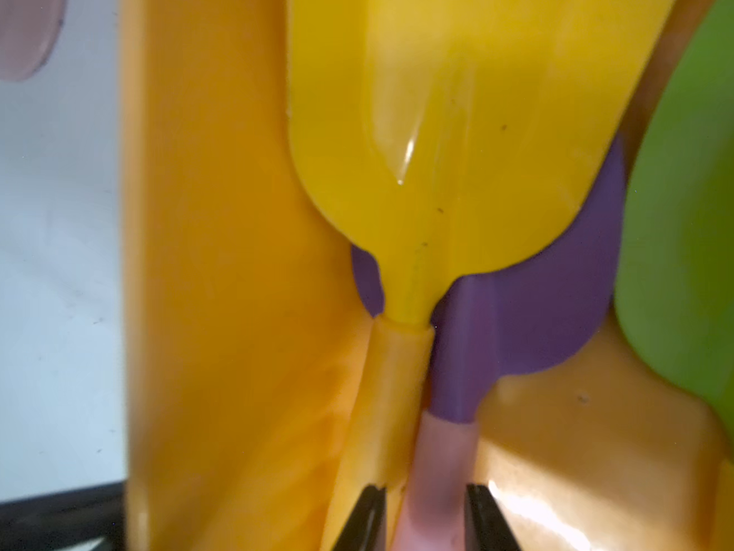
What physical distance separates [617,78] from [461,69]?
29 mm

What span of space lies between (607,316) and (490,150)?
4.8cm

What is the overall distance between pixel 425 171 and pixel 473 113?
1.4 cm

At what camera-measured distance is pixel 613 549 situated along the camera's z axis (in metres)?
0.090

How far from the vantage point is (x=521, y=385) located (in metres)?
0.097

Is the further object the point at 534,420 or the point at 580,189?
the point at 534,420

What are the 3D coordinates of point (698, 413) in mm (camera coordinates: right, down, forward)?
(79, 31, 79)

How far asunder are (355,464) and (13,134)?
0.220 metres

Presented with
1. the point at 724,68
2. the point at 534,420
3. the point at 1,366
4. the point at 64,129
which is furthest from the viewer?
the point at 1,366

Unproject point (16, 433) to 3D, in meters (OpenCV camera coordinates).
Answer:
(-0.196, 0.085, 0.236)

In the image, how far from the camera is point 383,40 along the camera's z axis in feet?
0.258

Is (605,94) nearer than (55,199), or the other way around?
(605,94)

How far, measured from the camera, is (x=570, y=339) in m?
0.083

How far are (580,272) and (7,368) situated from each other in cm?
29.1

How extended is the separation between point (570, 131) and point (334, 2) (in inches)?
2.09

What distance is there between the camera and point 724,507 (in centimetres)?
7.1

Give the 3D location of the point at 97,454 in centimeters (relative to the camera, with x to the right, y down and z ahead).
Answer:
(-13.2, 8.4, 20.1)

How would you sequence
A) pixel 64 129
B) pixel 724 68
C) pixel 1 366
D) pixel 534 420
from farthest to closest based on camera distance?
pixel 1 366 → pixel 64 129 → pixel 534 420 → pixel 724 68

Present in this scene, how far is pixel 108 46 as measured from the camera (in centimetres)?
16.4

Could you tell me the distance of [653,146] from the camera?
7.3cm

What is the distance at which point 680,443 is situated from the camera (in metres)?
0.081

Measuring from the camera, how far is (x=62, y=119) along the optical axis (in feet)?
0.597

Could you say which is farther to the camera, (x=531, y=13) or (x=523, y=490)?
(x=523, y=490)
